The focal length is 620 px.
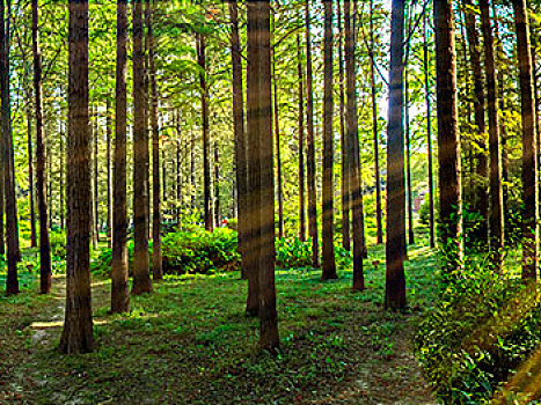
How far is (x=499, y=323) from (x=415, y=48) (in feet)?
44.3

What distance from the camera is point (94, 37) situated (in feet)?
53.0

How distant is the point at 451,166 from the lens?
8.77m

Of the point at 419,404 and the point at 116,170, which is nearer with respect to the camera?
the point at 419,404

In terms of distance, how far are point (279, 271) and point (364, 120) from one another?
42.5 ft

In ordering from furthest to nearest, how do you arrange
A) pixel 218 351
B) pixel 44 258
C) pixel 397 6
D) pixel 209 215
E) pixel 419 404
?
1. pixel 209 215
2. pixel 44 258
3. pixel 397 6
4. pixel 218 351
5. pixel 419 404

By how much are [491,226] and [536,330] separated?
8028 millimetres

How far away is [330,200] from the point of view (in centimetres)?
1456

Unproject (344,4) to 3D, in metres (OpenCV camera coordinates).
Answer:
(1.97, -5.22, 16.24)

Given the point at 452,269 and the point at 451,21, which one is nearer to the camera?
the point at 452,269

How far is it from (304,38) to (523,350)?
57.8 ft

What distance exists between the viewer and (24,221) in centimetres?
4332

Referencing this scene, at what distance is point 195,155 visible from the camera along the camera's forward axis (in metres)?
45.0

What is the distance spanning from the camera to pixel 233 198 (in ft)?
148

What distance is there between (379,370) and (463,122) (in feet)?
21.7

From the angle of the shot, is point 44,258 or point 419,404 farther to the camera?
point 44,258

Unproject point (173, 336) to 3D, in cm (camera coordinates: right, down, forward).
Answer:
(-144, 205, 996)

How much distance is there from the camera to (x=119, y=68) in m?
11.3

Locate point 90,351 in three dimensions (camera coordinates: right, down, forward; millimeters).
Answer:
(-2442, 2082, 9291)

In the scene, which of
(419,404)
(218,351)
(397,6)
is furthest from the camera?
(397,6)

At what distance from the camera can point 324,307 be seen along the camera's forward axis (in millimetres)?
11514

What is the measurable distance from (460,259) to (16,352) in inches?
266

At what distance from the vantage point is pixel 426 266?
19.2 meters
